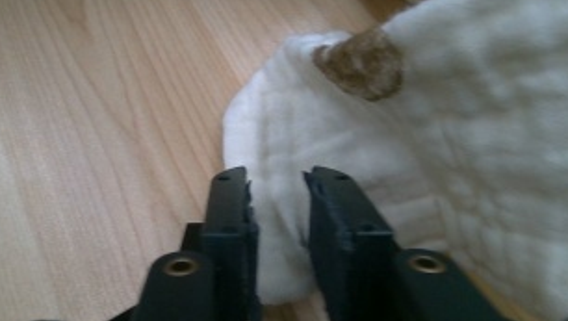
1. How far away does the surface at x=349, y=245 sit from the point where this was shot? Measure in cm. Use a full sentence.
By my estimate, the surface at x=349, y=245 is 6.9 cm from the camera.
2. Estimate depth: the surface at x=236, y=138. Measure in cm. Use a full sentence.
The z-distance from the camera to the surface at x=236, y=138 is 10.9 cm.
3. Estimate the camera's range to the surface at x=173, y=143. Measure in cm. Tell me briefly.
The camera depth at the surface at x=173, y=143 is 12.2 cm.
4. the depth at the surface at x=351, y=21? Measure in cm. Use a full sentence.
In this image, the depth of the surface at x=351, y=21 is roughly 14.5 cm.
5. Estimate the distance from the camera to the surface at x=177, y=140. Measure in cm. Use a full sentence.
Seen from the camera, the surface at x=177, y=140 lies at a depth of 12.3 cm.
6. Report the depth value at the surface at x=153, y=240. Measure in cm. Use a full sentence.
The surface at x=153, y=240 lies at roughly 11.0 cm from the camera.
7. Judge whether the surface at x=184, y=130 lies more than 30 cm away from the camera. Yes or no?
no
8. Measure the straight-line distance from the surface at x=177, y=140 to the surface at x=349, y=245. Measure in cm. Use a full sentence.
In the real scene, the surface at x=177, y=140 and the surface at x=349, y=245 are separated by 7.2 cm, point to point.
